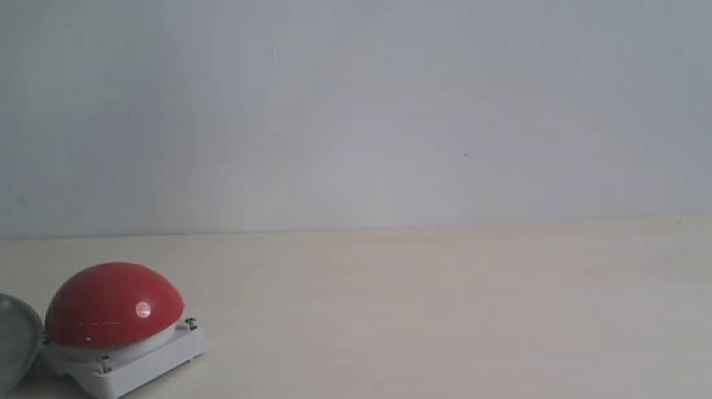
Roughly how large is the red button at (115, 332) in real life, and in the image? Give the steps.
Actual span ≈ 9.4 cm
Edges: (82, 269), (144, 385)
Span in the image = √((144 - 82)² + (385 - 269)²) = 132 px
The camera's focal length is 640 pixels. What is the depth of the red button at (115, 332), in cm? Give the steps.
Distance from the camera = focal length · actual span / span in the image = 640 · 9.4 / 132 = 45.6 cm
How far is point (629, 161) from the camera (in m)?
0.676
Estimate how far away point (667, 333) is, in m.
0.510
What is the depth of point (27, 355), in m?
0.472
